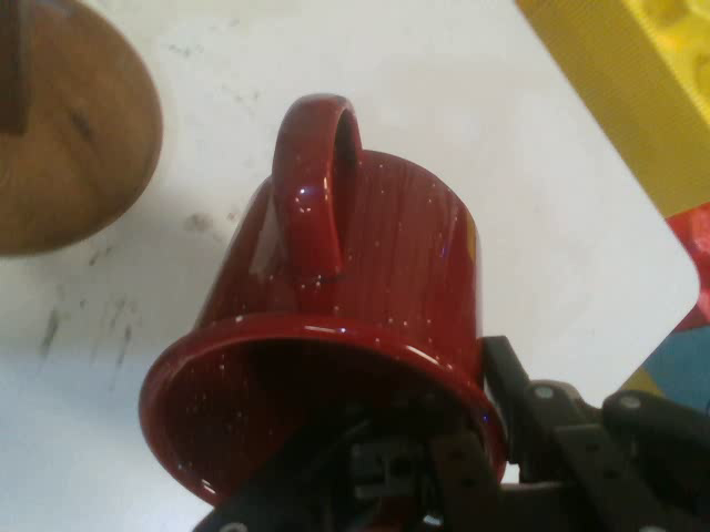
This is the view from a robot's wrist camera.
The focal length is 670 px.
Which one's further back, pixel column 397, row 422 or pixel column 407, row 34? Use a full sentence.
Between pixel column 397, row 422 and pixel column 407, row 34, the one lying at greater depth is pixel column 407, row 34.
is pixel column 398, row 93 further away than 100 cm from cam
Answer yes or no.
no
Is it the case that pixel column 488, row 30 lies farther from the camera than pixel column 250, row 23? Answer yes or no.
yes
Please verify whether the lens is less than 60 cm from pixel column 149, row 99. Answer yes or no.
yes
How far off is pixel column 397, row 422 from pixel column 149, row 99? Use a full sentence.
In the real scene, pixel column 149, row 99 and pixel column 397, row 422 are separated by 28.8 cm, point to point.
